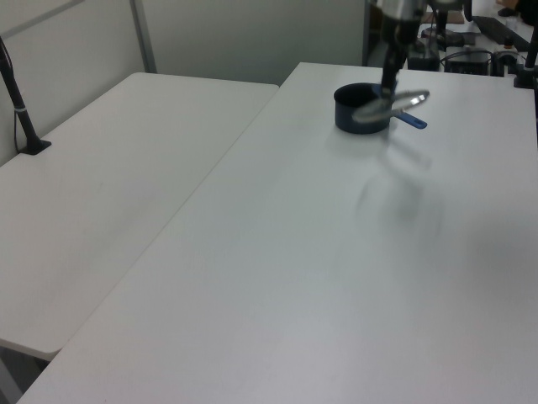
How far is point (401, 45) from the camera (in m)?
1.032
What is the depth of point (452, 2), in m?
0.860
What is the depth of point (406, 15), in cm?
98.9
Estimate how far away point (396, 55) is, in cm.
104.3
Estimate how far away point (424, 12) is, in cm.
100.1
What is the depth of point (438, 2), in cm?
86.7
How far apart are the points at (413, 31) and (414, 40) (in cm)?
2.6
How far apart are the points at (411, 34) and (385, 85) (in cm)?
11.0
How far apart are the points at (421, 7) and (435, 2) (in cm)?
11.9
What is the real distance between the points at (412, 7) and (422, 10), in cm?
2.8
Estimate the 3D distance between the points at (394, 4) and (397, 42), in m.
0.076
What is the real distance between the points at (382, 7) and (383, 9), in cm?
0.6
